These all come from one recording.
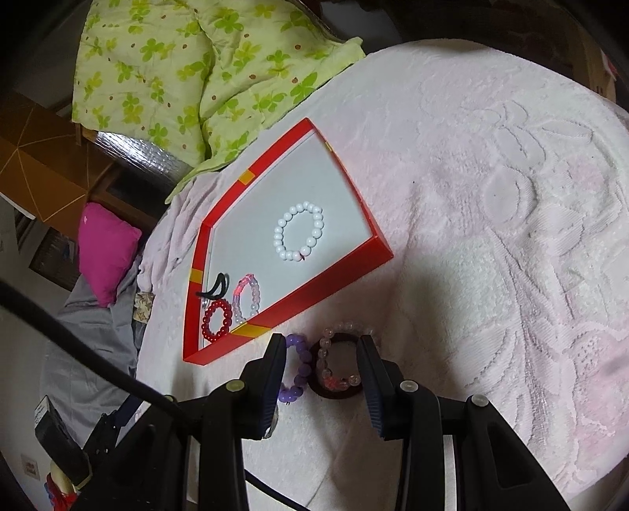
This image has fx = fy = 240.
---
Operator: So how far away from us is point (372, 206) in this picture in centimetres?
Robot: ~20.1 cm
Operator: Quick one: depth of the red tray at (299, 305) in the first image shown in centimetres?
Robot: ~19.0 cm
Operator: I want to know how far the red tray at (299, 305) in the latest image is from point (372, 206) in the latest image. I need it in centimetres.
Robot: ~10.5 cm
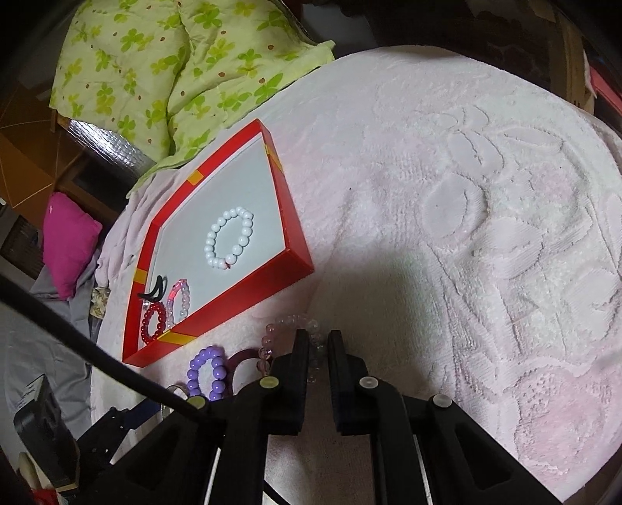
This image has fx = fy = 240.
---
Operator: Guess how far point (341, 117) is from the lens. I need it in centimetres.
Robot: ~23.0 cm
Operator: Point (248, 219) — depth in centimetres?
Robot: ~20.7 cm
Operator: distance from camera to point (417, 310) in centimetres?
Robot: ~11.4 cm
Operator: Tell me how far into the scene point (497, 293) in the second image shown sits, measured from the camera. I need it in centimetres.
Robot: ~9.3 cm
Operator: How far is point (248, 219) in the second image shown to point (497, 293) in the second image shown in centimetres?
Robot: ~19.8 cm
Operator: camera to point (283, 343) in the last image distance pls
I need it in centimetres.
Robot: ~14.1 cm
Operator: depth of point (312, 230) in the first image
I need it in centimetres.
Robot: ~22.7 cm
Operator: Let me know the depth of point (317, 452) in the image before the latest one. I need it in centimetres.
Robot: ~14.2 cm
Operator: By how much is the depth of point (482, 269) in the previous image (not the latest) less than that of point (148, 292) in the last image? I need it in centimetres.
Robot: 16.7 cm
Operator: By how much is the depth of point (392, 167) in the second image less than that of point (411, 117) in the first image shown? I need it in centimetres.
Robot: 4.6 cm
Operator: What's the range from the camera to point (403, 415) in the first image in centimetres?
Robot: ~6.6 cm
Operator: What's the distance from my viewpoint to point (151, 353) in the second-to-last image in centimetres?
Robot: ~48.8 cm
